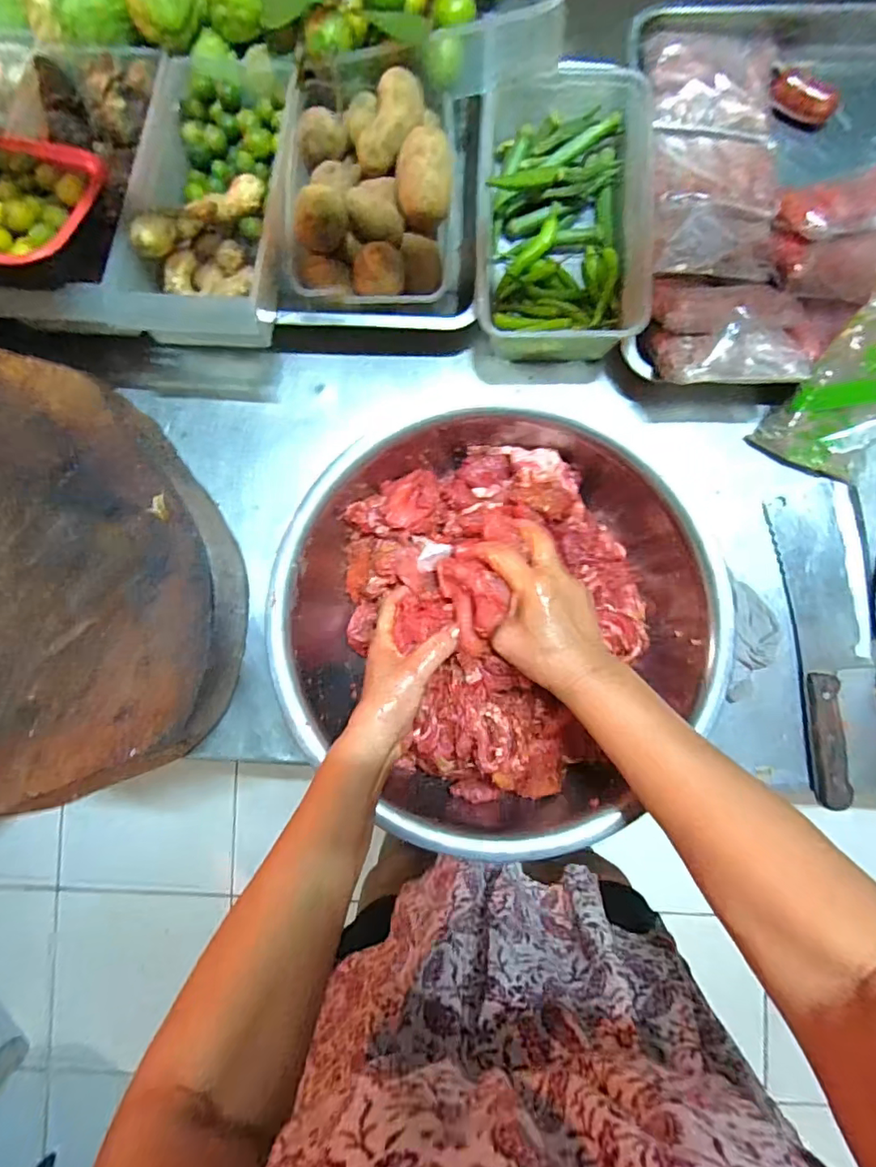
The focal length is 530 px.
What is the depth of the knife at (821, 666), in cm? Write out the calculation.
Opposite edges: (806, 487), (860, 807)
Physical size across the view: about 33.1 cm
Apparent size = sqrt((860 - 806)^2 + (807 - 487)^2) = 325 px
Distance = focal length * physical size / apparent size = 530 * 33.1 / 325 = 54.0 cm
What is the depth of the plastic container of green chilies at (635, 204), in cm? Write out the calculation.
Opposite edges: (569, 59), (561, 362)
Physical size across the view: about 30.8 cm
Apparent size = sqrt((569 - 561)^2 + (362 - 59)^2) = 303 px
Distance = focal length * physical size / apparent size = 530 * 30.8 / 303 = 53.9 cm
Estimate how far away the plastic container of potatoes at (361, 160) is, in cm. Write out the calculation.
Opposite edges: (378, 47), (378, 304)
Physical size across the view: about 25.4 cm
Apparent size = 304 - 47 = 257 px
Distance = focal length * physical size / apparent size = 530 * 25.4 / 257 = 52.4 cm
